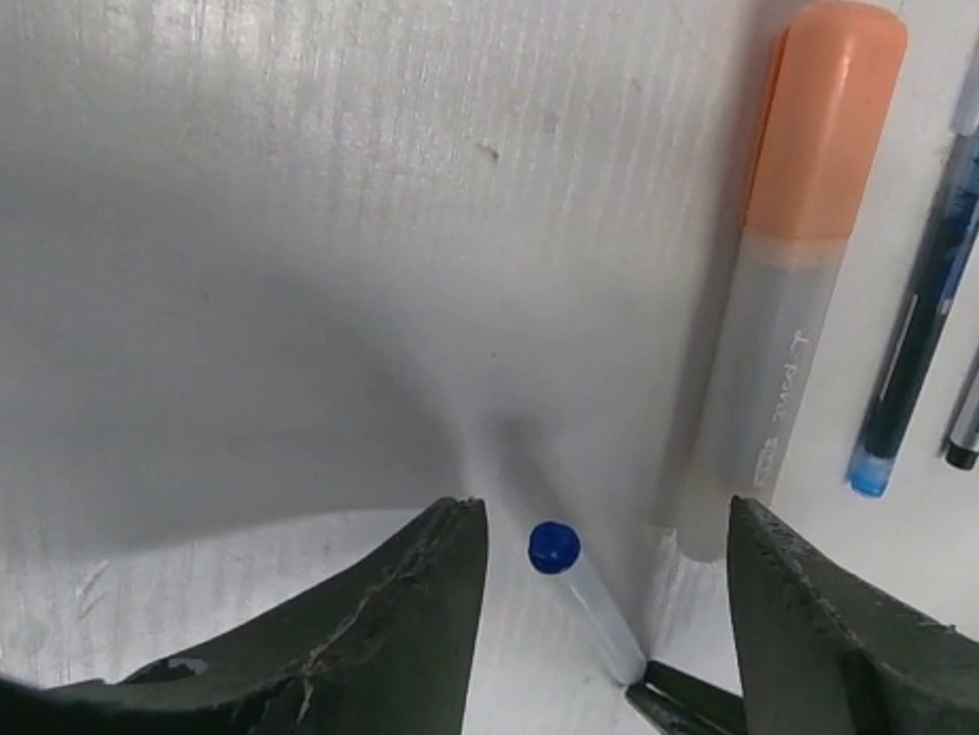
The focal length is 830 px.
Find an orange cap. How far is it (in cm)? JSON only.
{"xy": [840, 64], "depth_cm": 14.0}
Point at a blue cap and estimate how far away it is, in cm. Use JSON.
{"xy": [552, 547], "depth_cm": 16.6}
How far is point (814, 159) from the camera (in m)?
0.15
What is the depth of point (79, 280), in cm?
10.4
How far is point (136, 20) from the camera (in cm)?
9.6
